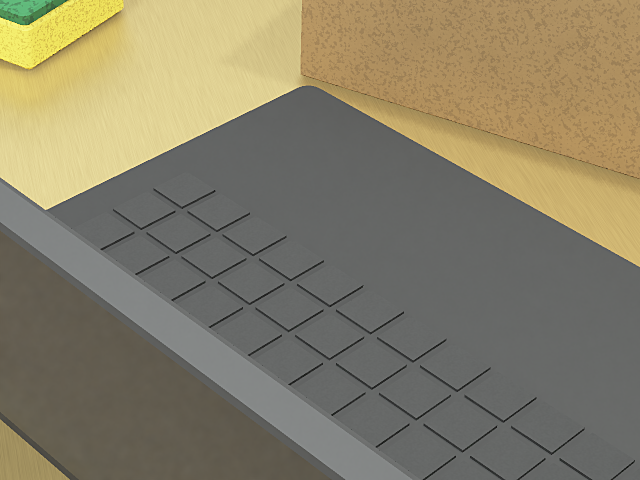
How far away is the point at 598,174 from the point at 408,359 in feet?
0.492

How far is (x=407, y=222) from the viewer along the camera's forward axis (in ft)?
1.869

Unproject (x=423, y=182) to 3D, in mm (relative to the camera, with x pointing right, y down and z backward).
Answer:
(39, -21, -590)

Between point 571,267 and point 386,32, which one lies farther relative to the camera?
point 386,32

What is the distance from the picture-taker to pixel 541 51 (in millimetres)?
607

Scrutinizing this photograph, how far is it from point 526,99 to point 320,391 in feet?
0.598

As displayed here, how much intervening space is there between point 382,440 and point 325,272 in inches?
3.28

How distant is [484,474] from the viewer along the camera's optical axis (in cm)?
47.0

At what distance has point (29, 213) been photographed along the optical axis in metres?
0.281

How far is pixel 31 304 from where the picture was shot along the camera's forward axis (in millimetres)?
313

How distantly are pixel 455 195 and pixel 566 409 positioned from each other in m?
0.117

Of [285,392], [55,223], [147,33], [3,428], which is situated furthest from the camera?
[147,33]

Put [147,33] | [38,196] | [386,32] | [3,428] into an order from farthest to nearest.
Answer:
[147,33] > [386,32] > [38,196] > [3,428]

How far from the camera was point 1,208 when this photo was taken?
284 millimetres

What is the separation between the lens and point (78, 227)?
0.560 metres

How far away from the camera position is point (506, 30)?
61.0 centimetres

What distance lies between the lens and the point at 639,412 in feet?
1.618

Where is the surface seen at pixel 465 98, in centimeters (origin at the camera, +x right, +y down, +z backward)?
(5.9, -5.7, -63.7)

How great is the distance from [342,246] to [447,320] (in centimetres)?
5.2

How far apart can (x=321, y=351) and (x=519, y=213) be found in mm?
108

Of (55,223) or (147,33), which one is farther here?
(147,33)

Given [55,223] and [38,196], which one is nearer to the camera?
[55,223]

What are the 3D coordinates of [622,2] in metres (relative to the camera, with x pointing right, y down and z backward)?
(0.111, -0.087, -0.579)
